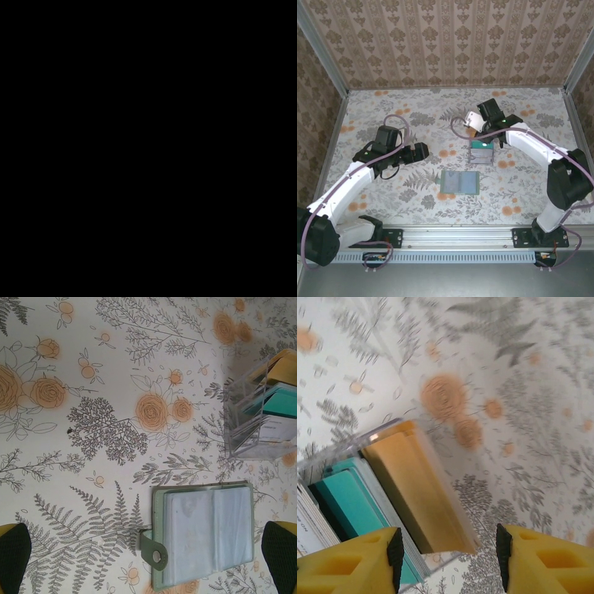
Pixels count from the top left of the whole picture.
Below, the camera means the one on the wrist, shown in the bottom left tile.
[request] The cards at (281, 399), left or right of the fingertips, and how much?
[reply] 16.3 cm right.
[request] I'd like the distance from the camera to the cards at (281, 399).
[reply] About 28.2 cm.
